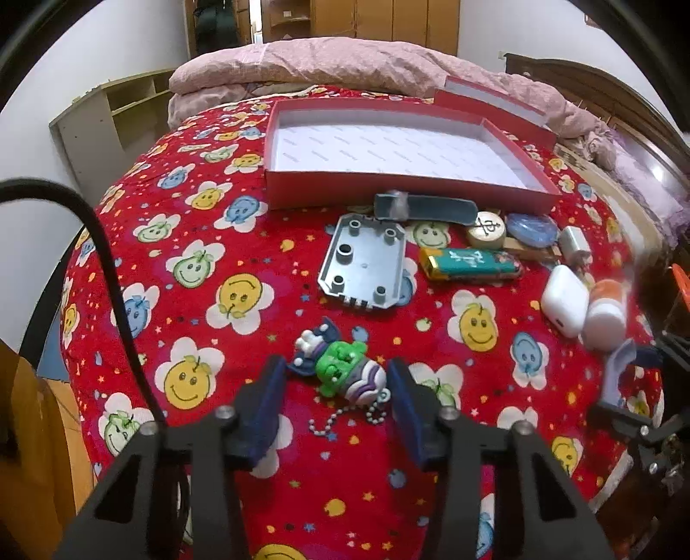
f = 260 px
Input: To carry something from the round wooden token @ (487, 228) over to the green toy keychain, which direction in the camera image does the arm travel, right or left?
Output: left
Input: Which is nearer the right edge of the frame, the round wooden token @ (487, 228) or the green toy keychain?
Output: the round wooden token
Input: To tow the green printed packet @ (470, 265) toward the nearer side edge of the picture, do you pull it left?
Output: no
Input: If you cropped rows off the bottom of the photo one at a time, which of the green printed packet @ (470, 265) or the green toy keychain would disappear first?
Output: the green toy keychain
